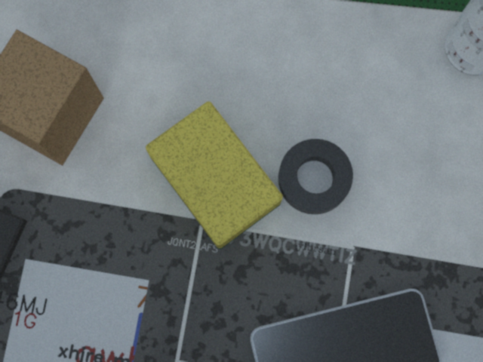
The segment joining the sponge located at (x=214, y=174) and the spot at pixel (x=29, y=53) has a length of 6.9 inches.
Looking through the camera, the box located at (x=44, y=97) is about 25.5 inches away.
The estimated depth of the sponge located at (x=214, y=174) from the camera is 27.2 inches.
